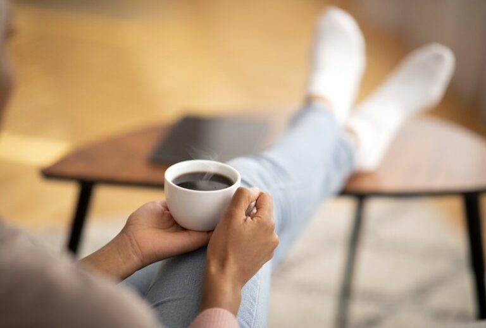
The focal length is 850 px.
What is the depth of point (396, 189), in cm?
136.3
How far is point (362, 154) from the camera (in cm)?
138.3
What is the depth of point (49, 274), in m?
0.695
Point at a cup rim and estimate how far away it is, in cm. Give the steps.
Pixel: (202, 161)
Opposite edges: (164, 177), (240, 176)
Size in the image = √((240 - 164)² + (177 - 176)²) = 76 px
Actual size ≈ 8.4 cm
Depth = focal length × actual size / size in the image = 850 × 8.4 / 76 = 93.9 cm
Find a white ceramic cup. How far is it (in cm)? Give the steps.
Pixel: (199, 200)
Opposite edges: (174, 218), (230, 166)
Size in the image = √((230 - 174)² + (218 - 166)²) = 76 px
Actual size ≈ 8.4 cm
Depth = focal length × actual size / size in the image = 850 × 8.4 / 76 = 93.9 cm
